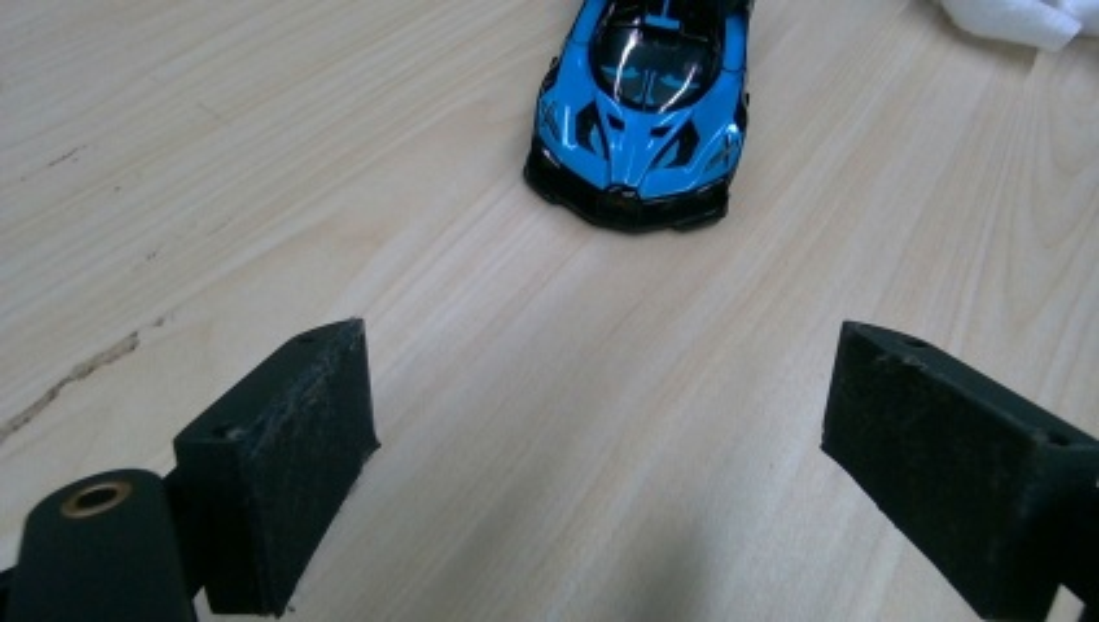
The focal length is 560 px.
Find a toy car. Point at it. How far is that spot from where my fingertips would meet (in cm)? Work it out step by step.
Where the fingertips would meet: pixel (597, 348), depth ≈ 11.4 cm
Toy car: pixel (641, 110), depth ≈ 17.9 cm
Ahead = object depth − fingertip depth = 17.9 − 11.4 = 6.5 cm
Right of the fingertips ≈ 2.0 cm
Down from the fingertips ≈ -7.1 cm
Distance = √(ahead² + right² + down²) = √(6.5² + 2.0² + (-7.1)²) = 9.8 cm
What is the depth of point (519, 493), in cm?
13.4
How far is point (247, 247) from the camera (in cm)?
17.1
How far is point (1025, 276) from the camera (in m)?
0.178
